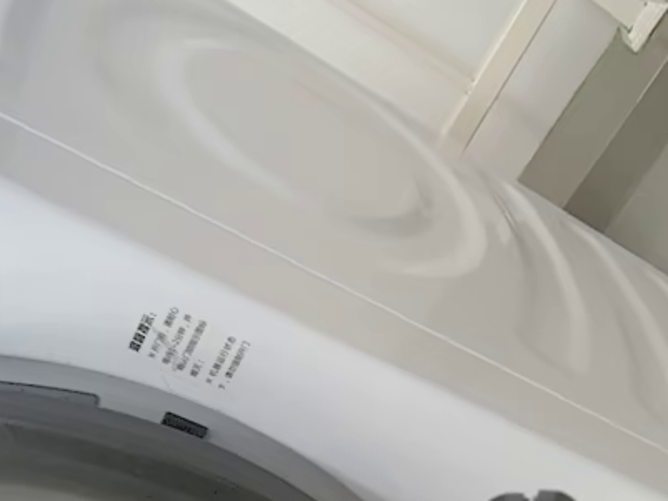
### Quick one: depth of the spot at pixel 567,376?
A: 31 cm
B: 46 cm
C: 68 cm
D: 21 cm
B

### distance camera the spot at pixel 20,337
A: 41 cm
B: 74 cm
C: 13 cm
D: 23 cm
A

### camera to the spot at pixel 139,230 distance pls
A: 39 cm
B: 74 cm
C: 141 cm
A

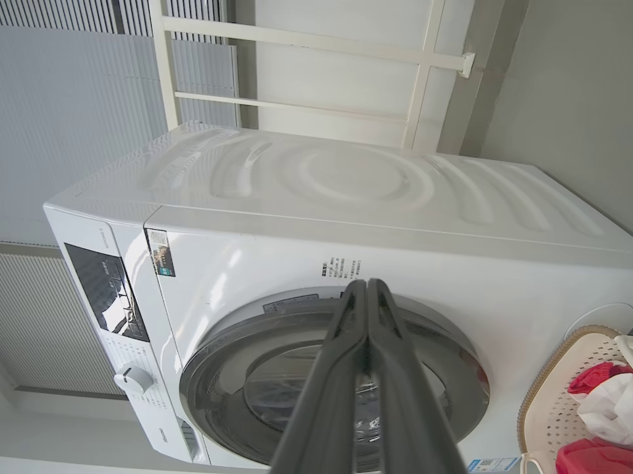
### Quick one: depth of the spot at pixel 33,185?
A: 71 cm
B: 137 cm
B

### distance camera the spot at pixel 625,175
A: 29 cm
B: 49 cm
B

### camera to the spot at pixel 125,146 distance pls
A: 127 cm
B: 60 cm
A

